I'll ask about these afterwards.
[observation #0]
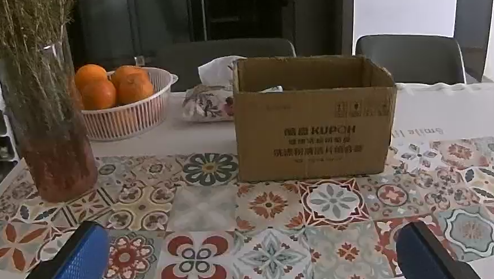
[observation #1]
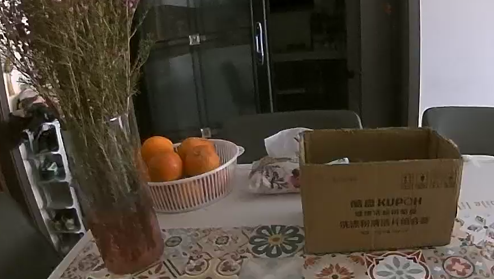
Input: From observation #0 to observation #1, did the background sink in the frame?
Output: Yes.
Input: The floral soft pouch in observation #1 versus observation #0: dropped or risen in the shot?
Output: Dropped.
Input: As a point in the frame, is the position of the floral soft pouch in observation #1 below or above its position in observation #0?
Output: Below.
